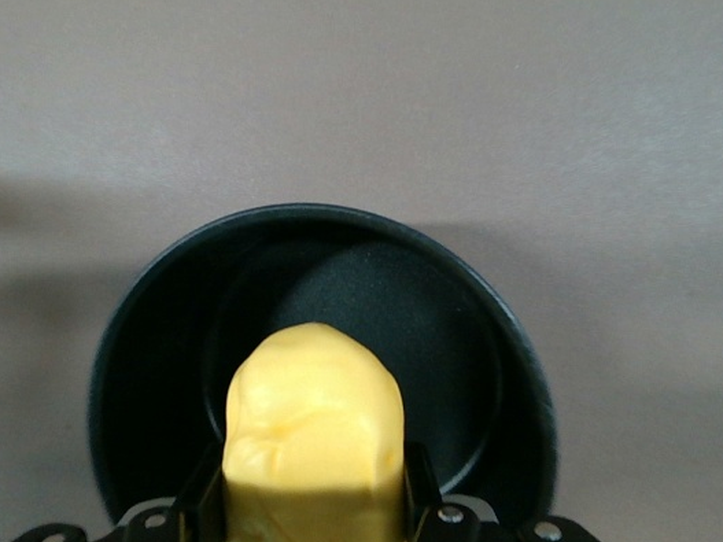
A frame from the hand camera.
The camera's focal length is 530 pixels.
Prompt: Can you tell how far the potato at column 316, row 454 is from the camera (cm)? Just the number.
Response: 13.1

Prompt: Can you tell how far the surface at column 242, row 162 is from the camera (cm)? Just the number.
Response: 26.7

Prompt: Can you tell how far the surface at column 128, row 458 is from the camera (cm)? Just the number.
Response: 21.2

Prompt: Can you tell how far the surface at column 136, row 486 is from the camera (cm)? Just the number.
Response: 21.1

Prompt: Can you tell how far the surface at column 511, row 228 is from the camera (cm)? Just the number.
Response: 25.1

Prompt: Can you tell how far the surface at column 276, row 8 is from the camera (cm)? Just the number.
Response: 25.8

